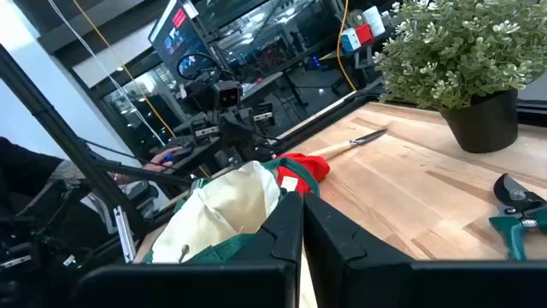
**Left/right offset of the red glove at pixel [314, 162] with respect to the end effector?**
5.5 cm to the right

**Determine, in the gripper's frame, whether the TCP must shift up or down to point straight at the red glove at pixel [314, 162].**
down

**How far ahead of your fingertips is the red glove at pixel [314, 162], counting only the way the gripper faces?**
about 38.5 cm

